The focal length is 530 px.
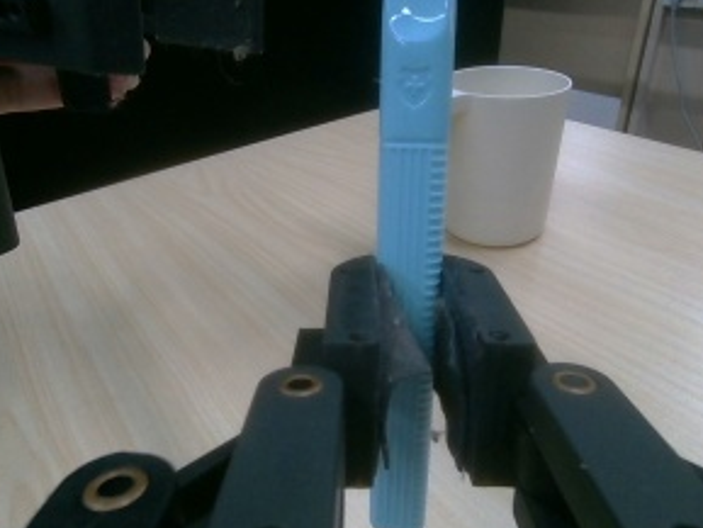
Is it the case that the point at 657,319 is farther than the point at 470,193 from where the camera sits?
No

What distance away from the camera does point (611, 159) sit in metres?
0.45

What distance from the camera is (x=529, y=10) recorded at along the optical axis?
1.53 m

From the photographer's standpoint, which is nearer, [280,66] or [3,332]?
[3,332]

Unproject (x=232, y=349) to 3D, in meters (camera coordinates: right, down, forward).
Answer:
(-0.061, 0.044, 0.272)

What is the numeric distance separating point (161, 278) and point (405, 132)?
284 millimetres

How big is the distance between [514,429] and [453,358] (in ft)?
0.04

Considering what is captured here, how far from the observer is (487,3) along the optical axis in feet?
3.37

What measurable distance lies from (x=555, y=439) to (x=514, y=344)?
13 mm

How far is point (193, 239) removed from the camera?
36.9cm

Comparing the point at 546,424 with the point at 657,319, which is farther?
the point at 657,319

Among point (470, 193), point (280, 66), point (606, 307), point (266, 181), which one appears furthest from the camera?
point (280, 66)

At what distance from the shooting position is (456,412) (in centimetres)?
7.6

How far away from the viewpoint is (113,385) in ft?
0.84

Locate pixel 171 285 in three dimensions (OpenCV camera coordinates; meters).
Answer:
(-0.109, 0.013, 0.323)

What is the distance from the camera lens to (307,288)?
313 mm

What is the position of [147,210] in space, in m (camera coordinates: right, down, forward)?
(-0.159, -0.042, 0.413)

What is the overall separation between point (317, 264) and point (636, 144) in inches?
12.92

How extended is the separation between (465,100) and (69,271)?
26.9cm

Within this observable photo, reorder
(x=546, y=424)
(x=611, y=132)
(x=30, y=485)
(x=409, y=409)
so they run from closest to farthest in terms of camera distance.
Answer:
(x=546, y=424)
(x=409, y=409)
(x=30, y=485)
(x=611, y=132)

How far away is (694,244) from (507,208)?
0.12 meters

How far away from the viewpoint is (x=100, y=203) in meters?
0.43

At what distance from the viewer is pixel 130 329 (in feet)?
0.95
